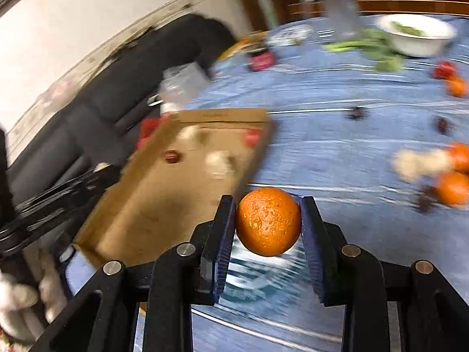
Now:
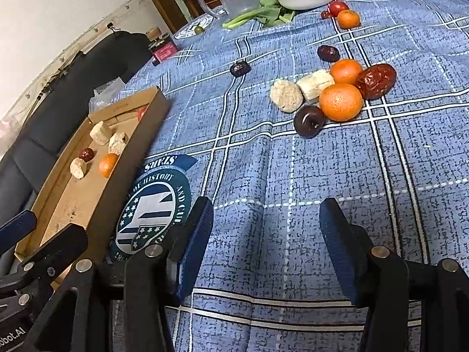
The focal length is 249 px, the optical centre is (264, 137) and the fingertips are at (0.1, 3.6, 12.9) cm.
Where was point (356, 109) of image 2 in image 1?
[464, 198]
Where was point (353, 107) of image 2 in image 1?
[464, 199]
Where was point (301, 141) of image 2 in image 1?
[418, 216]
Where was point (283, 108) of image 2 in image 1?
[402, 177]
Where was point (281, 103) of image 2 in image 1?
[401, 173]
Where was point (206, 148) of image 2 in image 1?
[324, 195]
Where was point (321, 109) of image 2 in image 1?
[438, 191]
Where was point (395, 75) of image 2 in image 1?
out of view
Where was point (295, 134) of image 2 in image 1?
[412, 207]
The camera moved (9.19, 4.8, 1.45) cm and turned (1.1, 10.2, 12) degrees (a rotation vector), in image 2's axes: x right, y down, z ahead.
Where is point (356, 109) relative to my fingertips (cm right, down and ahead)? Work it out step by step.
Match in image 1: (464, 198)
Lens distortion: too large to triangulate
Depth ≈ 19.0 cm
Right of the camera ≈ 7.4 cm
Down from the camera ≈ -2.2 cm
Offset = (right, down, depth) - fingertips = (7.4, -2.2, 19.0) - (0.1, 3.6, 12.9) = (7.3, -5.8, 6.1) cm
Between the fingers? no
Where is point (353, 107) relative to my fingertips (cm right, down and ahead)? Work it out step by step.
Match in image 1: (464, 199)
Lens distortion: too large to triangulate
Depth ≈ 18.9 cm
Right of the camera ≈ 7.1 cm
Down from the camera ≈ -2.4 cm
Offset = (right, down, depth) - fingertips = (7.1, -2.4, 18.9) - (0.1, 3.6, 12.9) = (7.0, -6.0, 6.0) cm
Between the fingers? no
